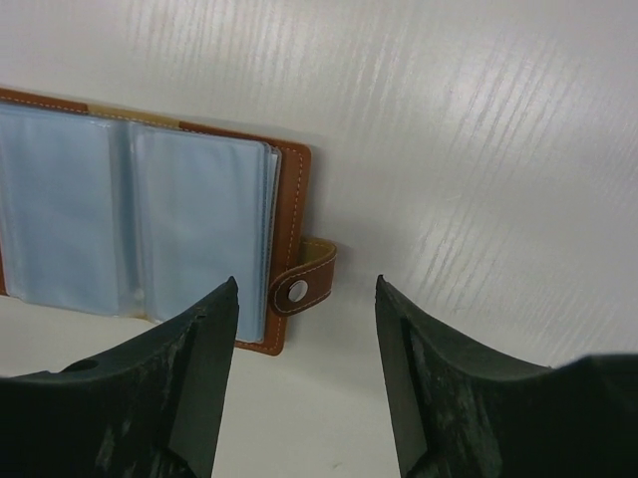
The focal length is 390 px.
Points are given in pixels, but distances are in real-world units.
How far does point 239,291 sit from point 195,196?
4.7 cm

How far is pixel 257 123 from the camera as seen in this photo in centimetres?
16.6

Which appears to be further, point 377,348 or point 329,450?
point 329,450

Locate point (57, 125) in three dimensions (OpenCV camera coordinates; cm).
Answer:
(-11.3, -4.9, 16.6)

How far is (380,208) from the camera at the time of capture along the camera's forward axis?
0.567ft

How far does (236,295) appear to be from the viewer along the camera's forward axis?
0.144 m

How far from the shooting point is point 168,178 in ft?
0.543

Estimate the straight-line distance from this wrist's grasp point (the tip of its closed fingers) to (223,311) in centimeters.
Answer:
3.4

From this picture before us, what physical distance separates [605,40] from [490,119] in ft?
0.155

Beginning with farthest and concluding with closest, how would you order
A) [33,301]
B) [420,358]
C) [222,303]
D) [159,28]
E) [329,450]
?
[329,450] → [33,301] → [159,28] → [222,303] → [420,358]

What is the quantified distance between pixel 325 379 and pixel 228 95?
0.482 ft

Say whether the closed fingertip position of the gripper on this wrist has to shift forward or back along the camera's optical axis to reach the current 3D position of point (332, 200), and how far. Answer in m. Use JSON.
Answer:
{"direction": "forward", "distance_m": 0.025}

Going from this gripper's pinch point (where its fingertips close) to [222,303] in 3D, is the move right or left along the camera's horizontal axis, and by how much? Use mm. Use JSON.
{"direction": "left", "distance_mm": 26}

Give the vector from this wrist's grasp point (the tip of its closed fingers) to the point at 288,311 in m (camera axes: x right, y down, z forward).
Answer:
(-0.007, 0.009, 0.009)

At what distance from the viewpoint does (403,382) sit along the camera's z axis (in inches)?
4.01

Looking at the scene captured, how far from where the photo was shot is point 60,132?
16.7 cm

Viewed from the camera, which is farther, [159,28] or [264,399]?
[264,399]

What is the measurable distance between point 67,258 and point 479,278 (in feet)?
0.638

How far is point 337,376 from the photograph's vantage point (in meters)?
0.205

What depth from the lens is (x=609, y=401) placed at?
0.034m

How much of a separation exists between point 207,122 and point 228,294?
0.259ft

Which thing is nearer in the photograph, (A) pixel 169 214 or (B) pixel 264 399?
(A) pixel 169 214

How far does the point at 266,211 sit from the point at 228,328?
53 mm

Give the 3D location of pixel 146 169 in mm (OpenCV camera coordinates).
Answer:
(-75, -30, 166)

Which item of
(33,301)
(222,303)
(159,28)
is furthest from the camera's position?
(33,301)

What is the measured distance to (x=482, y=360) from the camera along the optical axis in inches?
3.00

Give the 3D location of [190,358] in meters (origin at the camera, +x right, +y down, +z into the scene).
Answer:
(-0.032, 0.029, 0.095)
